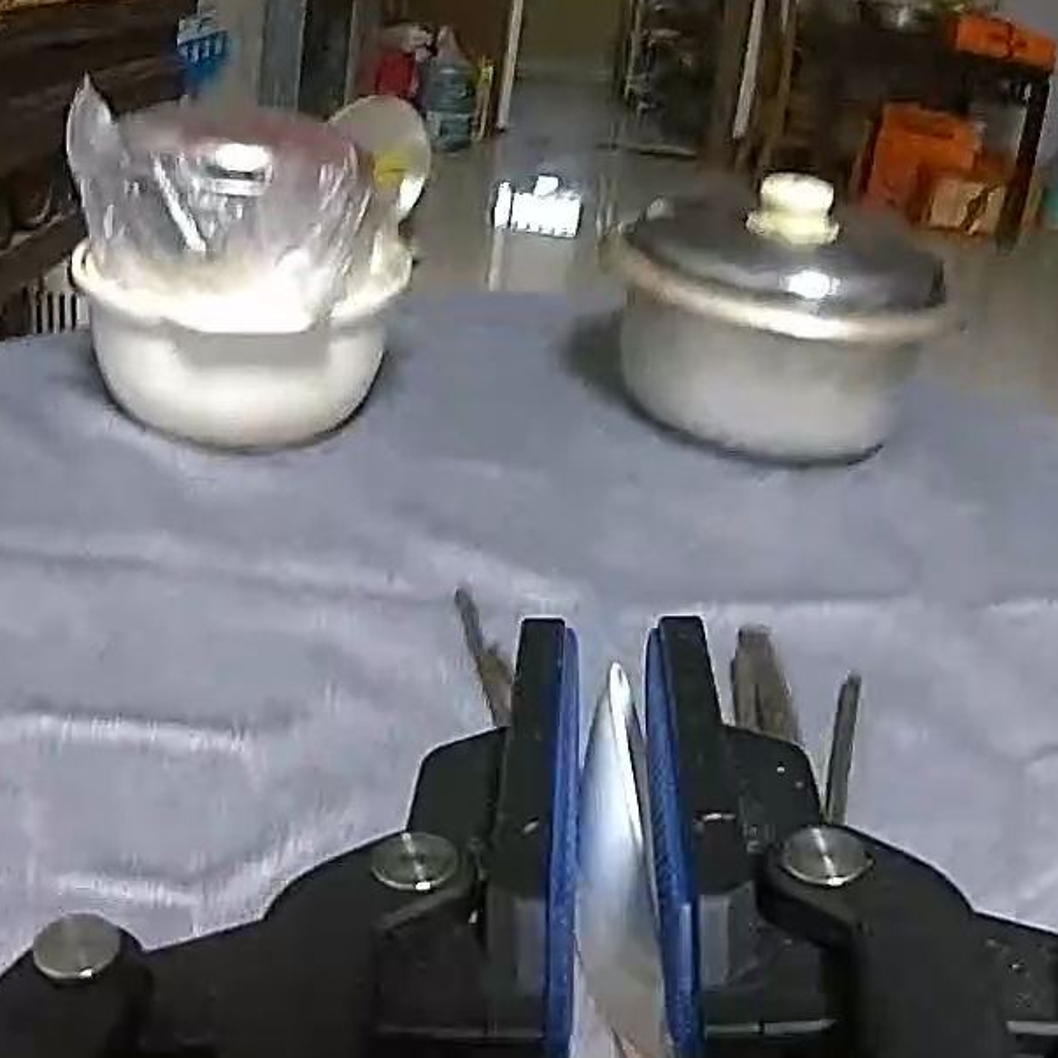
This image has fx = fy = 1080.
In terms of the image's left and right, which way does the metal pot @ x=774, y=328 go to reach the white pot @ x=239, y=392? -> Left.
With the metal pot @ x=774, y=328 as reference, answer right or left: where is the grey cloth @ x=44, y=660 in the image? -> Left.
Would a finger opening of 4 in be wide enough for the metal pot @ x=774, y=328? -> No.
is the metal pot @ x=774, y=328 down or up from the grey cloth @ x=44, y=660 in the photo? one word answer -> Up.
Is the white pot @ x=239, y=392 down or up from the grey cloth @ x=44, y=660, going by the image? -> Up.
